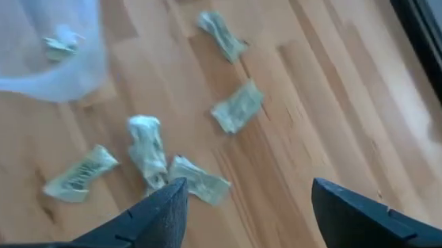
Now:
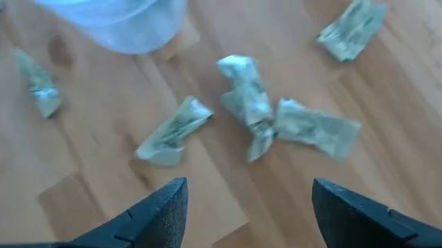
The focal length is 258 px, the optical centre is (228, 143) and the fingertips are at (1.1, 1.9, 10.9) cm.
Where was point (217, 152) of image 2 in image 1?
[119, 195]
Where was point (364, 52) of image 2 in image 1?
[244, 128]
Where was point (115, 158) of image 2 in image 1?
[22, 192]
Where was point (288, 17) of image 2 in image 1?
[192, 89]
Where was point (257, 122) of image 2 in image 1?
[153, 176]
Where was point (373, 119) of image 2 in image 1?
[242, 180]
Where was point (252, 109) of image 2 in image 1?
[151, 165]
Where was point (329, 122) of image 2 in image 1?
[208, 179]
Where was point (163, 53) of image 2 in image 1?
[81, 102]
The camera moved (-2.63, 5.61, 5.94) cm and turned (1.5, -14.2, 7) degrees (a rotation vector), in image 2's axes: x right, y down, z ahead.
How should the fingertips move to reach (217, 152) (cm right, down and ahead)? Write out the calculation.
Match in image 1: (119, 195)
Lens distortion: small
Without the rotation = (119, 195) rotated by (-1.5, 14.2, -7) degrees = (195, 207)
Disparity in y = 207 - 152 = 55 px
Pixels from centre = 207 - 143 = 64 px
Depth = (focal length × move down - pixels from centre × move ahead) / disparity = (258 × 5.61 - 64 × 5.94) / 55 = (1447.38 - 380.16) / 55 = 1067.22 / 55 = 19.4 cm
Right of the camera = (x - centre x) × depth / focal length = (217 - 228) × 19.4 / 258 = -0.8 cm
Down from the camera = (y - centre y) × depth / focal length = (152 - 143) × 19.4 / 258 = 0.7 cm
From the fingertips = (right, down, depth) - fingertips = (-0.8, 0.7, 19.4) - (1.1, 1.9, 10.9) = (-1.9, -1.2, 8.5) cm
Between the fingers? no
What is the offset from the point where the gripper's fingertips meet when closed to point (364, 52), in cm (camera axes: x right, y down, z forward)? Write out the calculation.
Match in image 1: (244, 128)
Lens distortion: small
Without the rotation = (244, 128) rotated by (-1.5, 14.2, -7) degrees = (309, 128)
Disparity in y = 128 - 52 = 76 px
Pixels from centre = 128 - 143 = -15 px
Depth = (focal length × move down - pixels from centre × move ahead) / disparity = (258 × 5.61 - (-15) × 5.94) / 76 = (1447.38 - (-89.1)) / 76 = 1536.48 / 76 = 20.2 cm
Right of the camera = (x - centre x) × depth / focal length = (364 - 228) × 20.2 / 258 = 10.6 cm
Down from the camera = (y - centre y) × depth / focal length = (52 - 143) × 20.2 / 258 = -7.1 cm
From the fingertips = (right, down, depth) - fingertips = (10.6, -7.1, 20.2) - (1.1, 1.9, 10.9) = (9.5, -9.0, 9.3) cm
Between the fingers? no
